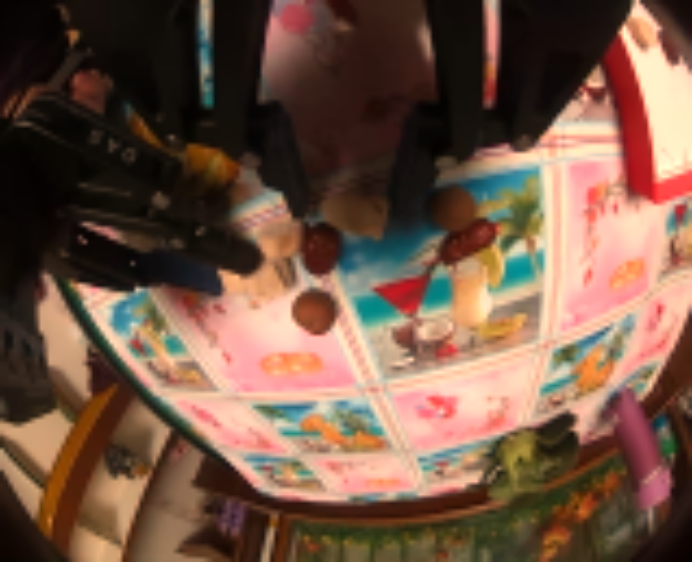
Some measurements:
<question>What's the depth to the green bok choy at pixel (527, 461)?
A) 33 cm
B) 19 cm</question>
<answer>B) 19 cm</answer>
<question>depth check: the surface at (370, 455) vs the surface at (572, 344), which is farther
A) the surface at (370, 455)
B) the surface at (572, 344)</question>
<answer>A) the surface at (370, 455)</answer>
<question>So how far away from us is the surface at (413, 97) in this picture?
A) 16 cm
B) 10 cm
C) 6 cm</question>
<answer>B) 10 cm</answer>
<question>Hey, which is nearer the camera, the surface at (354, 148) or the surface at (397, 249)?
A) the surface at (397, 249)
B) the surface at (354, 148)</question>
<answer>B) the surface at (354, 148)</answer>
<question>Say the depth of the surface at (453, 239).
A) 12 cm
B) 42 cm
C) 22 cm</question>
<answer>A) 12 cm</answer>
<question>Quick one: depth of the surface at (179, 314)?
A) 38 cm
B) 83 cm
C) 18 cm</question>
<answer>C) 18 cm</answer>
